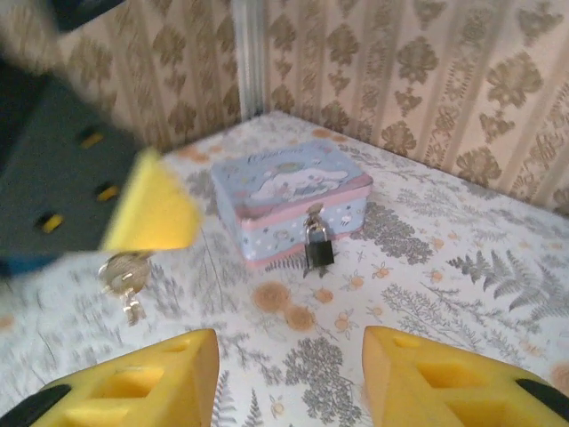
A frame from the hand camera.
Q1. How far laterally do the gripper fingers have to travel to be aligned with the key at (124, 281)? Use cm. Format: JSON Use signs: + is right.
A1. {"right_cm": -6.2}

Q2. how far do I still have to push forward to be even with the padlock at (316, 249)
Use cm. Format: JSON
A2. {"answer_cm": 28.2}

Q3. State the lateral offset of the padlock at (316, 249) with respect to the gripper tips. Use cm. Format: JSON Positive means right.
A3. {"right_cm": 3.6}

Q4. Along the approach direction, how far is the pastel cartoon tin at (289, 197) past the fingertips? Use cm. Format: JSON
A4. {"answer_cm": 29.8}

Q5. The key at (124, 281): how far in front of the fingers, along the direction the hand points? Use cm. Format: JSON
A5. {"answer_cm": 3.8}

